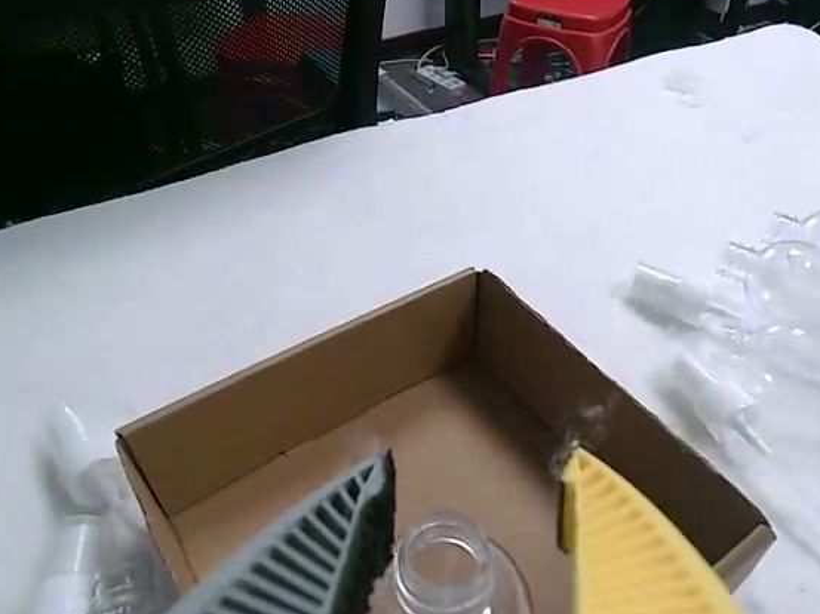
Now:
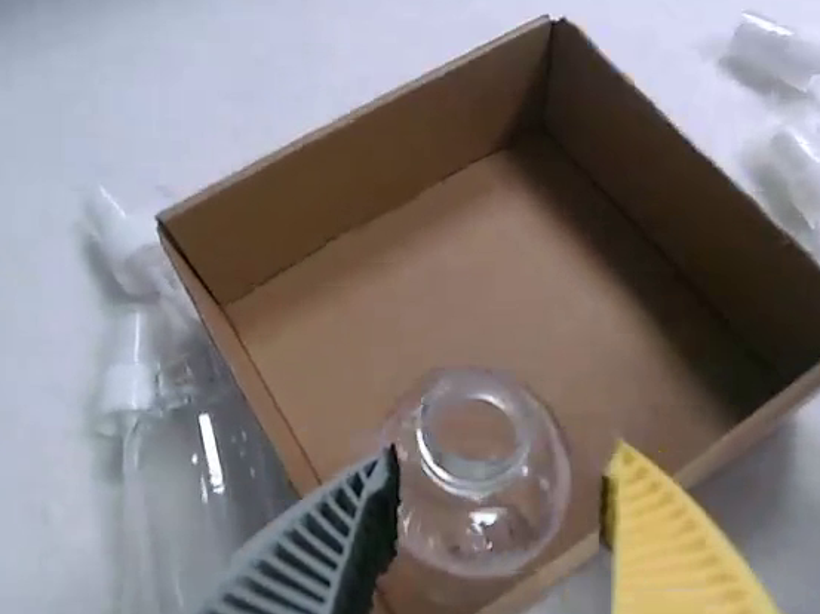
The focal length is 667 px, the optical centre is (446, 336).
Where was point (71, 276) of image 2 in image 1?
[23, 490]
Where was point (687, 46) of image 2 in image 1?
[596, 290]
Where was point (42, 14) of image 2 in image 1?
[36, 257]
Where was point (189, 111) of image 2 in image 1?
[160, 340]
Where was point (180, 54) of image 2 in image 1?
[158, 292]
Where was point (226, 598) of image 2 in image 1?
on the gripper
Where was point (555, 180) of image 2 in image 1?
[488, 398]
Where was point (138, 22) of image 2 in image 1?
[124, 267]
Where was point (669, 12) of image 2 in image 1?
[580, 264]
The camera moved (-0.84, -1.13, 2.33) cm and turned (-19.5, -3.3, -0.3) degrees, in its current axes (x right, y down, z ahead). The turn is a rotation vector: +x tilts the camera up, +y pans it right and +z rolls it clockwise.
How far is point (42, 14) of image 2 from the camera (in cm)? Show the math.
In image 1: (36, 257)
Lens distortion: small
With the camera's turn undone = (36, 257) rotated by (19.5, 3.3, 0.3) degrees = (49, 12)
Shift in x = 49 - 42 = 7 px, too small to triangulate
Depth ≈ 36.6 cm
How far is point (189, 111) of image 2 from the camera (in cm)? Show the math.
In image 1: (160, 340)
Lens distortion: small
With the camera's turn undone = (160, 340) rotated by (19.5, 3.3, 0.3) degrees = (190, 105)
Shift in y = 105 - 111 = -6 px, too small to triangulate
Depth ≈ 32.9 cm
